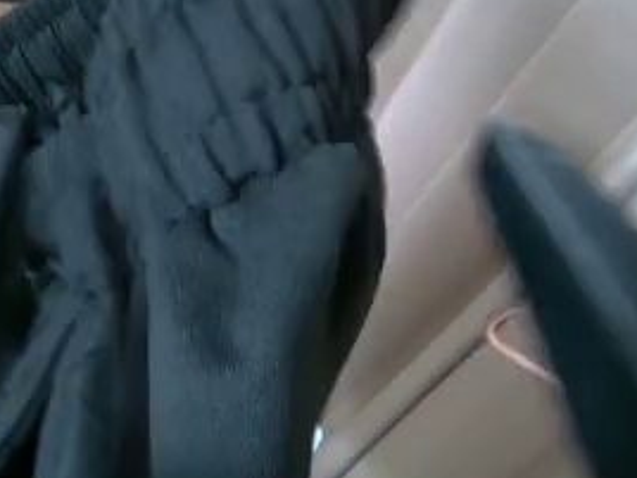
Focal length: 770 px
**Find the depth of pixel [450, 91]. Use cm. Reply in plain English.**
Pixel [450, 91] is at a depth of 106.0cm.

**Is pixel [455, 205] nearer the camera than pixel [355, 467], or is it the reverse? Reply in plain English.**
Between pixel [455, 205] and pixel [355, 467], the one that comes first in depth is pixel [455, 205].

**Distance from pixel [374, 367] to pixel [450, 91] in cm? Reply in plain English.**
The real-world distance between pixel [450, 91] and pixel [374, 367] is approximately 44.3cm.

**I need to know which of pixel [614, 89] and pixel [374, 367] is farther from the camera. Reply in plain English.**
For pixel [614, 89] versus pixel [374, 367], the deeper object is pixel [374, 367].

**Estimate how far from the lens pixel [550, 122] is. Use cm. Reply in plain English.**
The distance between the lens and pixel [550, 122] is 92.2cm.

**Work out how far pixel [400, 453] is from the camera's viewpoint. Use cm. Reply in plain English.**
From the lens, pixel [400, 453] is about 120.2cm away.

